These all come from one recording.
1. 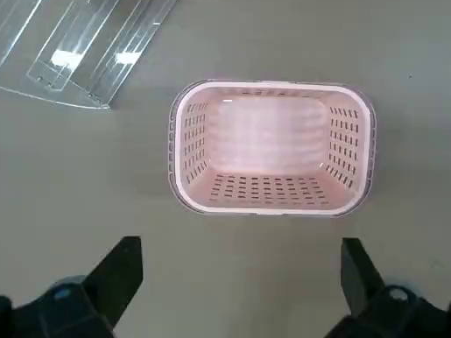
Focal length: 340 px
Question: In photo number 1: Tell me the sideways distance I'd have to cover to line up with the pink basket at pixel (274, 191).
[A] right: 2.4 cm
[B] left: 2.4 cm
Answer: A

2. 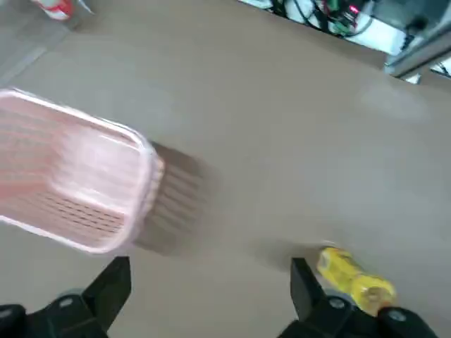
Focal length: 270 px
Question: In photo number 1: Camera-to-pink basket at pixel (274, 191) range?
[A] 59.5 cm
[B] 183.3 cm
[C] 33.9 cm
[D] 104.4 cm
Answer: A

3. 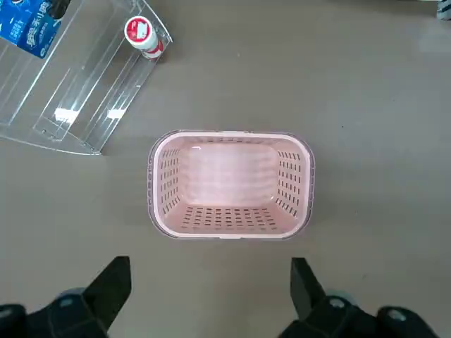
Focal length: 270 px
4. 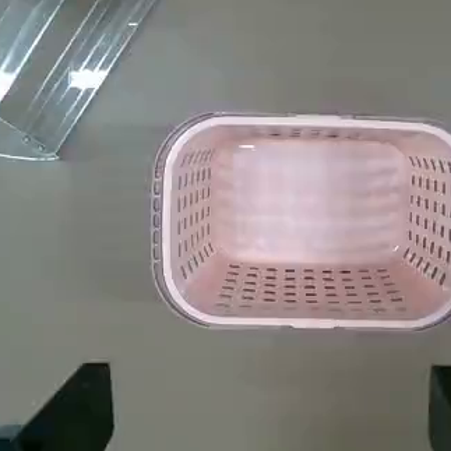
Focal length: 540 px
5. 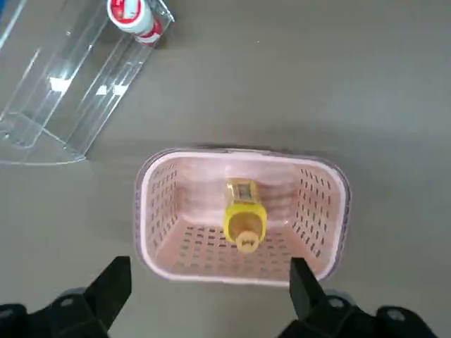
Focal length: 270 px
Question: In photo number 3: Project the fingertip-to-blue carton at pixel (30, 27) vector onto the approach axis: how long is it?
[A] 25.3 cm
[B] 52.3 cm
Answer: A

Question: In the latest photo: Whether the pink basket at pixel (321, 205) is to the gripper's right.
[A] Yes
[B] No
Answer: A

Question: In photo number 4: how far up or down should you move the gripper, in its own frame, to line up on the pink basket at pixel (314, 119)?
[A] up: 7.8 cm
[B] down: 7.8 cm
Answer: A

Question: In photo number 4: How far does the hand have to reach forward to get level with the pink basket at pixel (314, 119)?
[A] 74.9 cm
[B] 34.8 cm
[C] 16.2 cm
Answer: B

